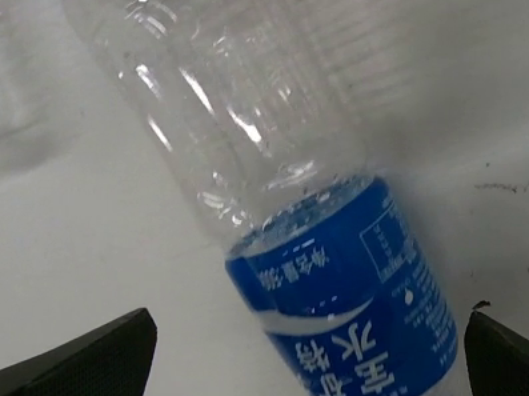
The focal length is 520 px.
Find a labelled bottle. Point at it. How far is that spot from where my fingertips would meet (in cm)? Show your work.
Where the fingertips would meet: at (308, 325), depth ≈ 14.9 cm
Labelled bottle: at (184, 19), depth ≈ 19.7 cm
Forward = object depth - fingertip depth = 19.7 - 14.9 = 4.8 cm
Right of the fingertips ≈ -4.9 cm
Down from the fingertips ≈ -11.1 cm
Total distance = √(forward² + right² + down²) = √(4.8² + (-4.9)² + (-11.1)²) = 13.0 cm
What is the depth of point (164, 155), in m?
0.22
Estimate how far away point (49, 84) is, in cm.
21.5
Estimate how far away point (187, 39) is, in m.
0.20
